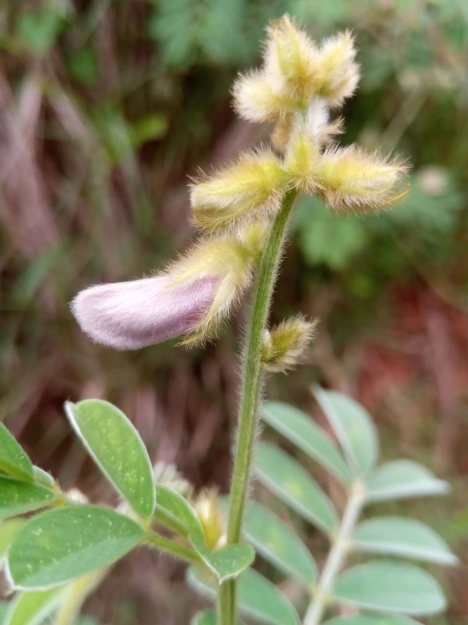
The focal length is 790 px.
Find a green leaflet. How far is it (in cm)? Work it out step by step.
Position in the image: (69, 544)
Edge pixels: (8, 564), (139, 525)
Span in pixels = sqrt((139 - 8)^2 + (564 - 525)^2) = 137 px
True span: about 1.8 cm
Depth = focal length * true span / span in pixels = 790 * 1.8 / 137 = 10.4 cm
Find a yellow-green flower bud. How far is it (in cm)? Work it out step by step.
Position in the image: (239, 190)
Edge pixels: (193, 213), (283, 169)
Span in pixels = sqrt((283 - 193)^2 + (213 - 169)^2) = 100 px
True span: about 1.4 cm
Depth = focal length * true span / span in pixels = 790 * 1.4 / 100 = 11.1 cm
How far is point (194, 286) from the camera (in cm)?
11.2
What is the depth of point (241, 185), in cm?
10.6
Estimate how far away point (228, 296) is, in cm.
10.9
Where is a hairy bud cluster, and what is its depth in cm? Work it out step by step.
Position in the image: (254, 200)
Edge pixels: (137, 348), (354, 48)
Span in pixels = sqrt((354 - 137)^2 + (348 - 48)^2) = 370 px
True span: about 5.2 cm
Depth = focal length * true span / span in pixels = 790 * 5.2 / 370 = 11.1 cm
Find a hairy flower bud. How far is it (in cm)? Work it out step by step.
Position in the image: (170, 298)
Edge pixels: (84, 330), (252, 267)
Span in pixels = sqrt((252 - 84)^2 + (330 - 267)^2) = 179 px
True span: about 2.6 cm
Depth = focal length * true span / span in pixels = 790 * 2.6 / 179 = 11.5 cm
